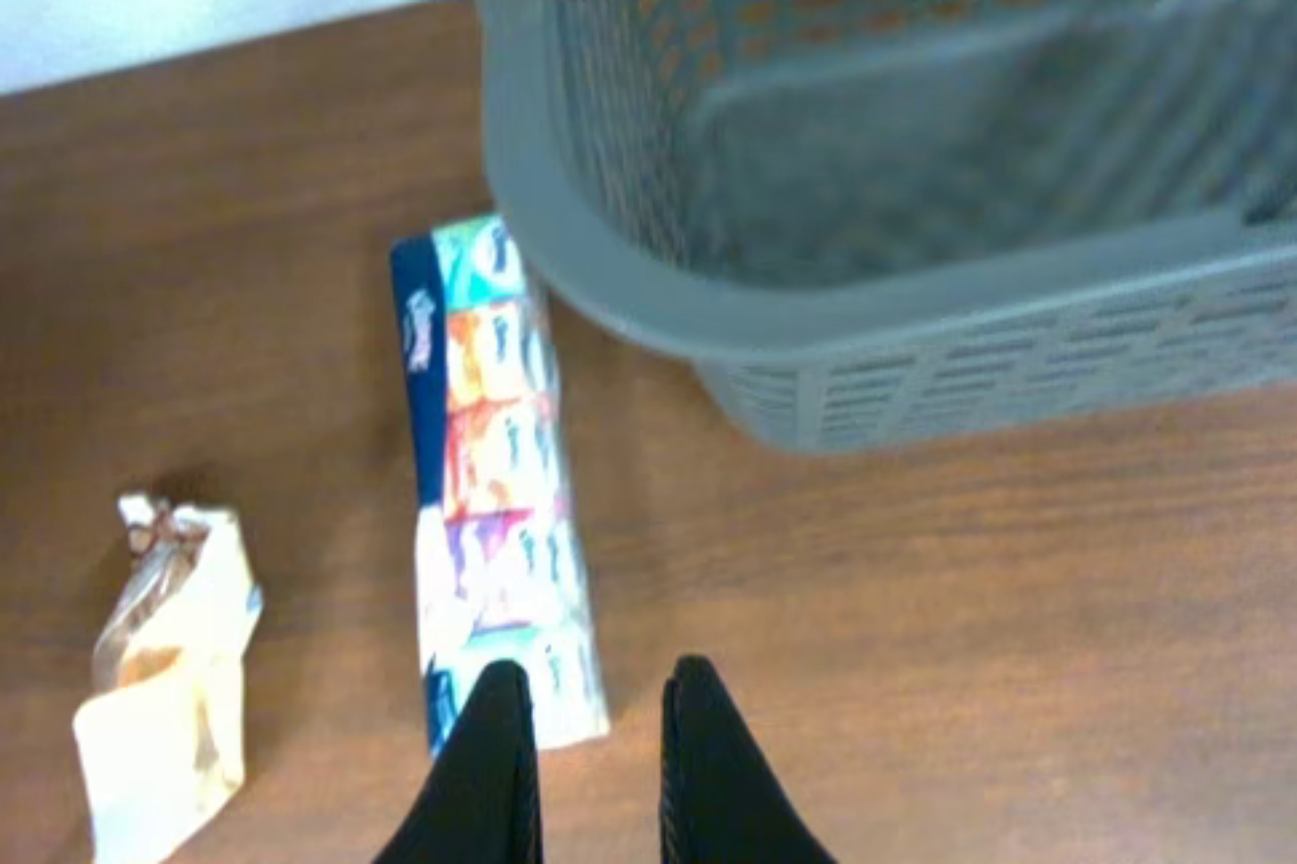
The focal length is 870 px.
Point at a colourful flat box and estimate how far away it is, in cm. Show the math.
Pixel: (498, 496)
Edges: (419, 496), (567, 474)
Size in the image = √((567 - 419)² + (496 - 474)²) = 150 px
True size ≈ 7.3 cm
Depth = focal length × true size / size in the image = 870 × 7.3 / 150 = 42.3 cm
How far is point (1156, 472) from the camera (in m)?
0.428
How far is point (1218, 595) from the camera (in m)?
0.406
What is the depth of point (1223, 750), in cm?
38.6
